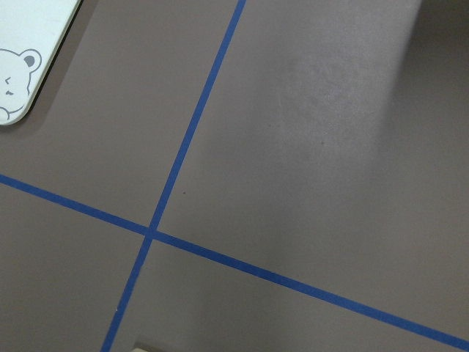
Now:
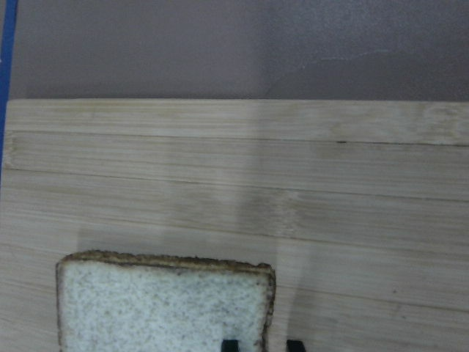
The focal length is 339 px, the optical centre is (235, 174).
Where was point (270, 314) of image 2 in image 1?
out of view
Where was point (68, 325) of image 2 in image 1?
out of view
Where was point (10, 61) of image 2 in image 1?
[123, 314]
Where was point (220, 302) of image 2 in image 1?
out of view
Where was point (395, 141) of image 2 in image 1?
out of view
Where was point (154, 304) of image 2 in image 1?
out of view
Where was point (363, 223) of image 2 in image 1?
out of view
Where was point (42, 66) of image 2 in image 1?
[143, 326]
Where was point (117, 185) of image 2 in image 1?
out of view
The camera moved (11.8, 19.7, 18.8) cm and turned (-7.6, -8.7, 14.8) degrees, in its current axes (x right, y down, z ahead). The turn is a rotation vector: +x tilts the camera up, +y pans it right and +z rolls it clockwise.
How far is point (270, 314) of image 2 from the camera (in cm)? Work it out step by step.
Same point in image 1: out of view, so can't triangulate
Depth by eye ~ 15.0 cm
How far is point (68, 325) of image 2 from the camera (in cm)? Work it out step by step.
Same point in image 1: out of view, so can't triangulate
Depth by eye ~ 16.6 cm
